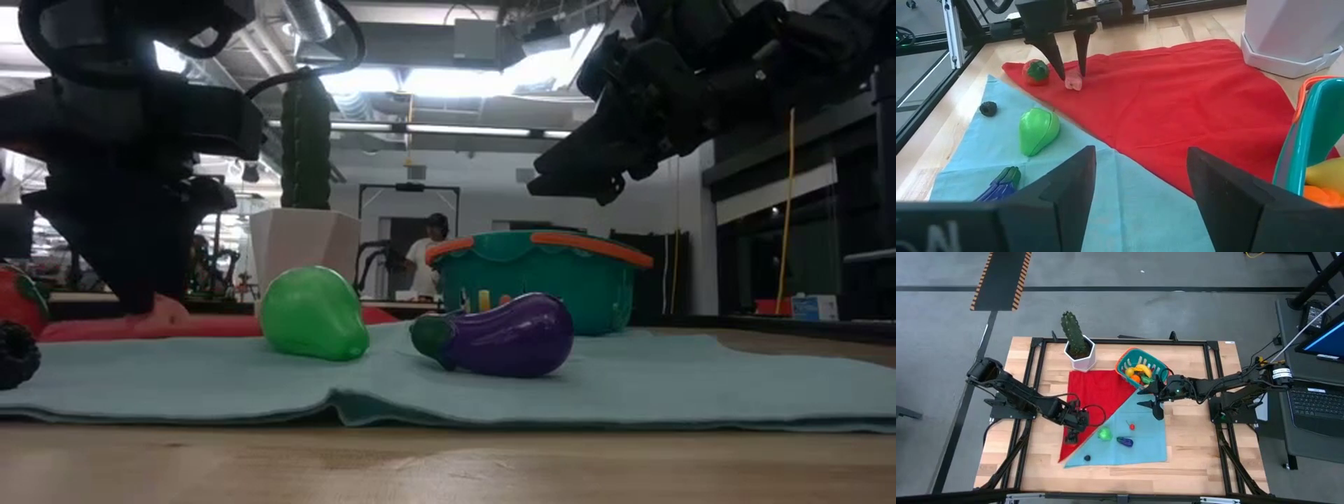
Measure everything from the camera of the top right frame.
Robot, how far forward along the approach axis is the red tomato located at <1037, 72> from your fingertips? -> Around 28.9 cm forward.
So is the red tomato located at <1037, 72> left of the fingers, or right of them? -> Left, judging by the image.
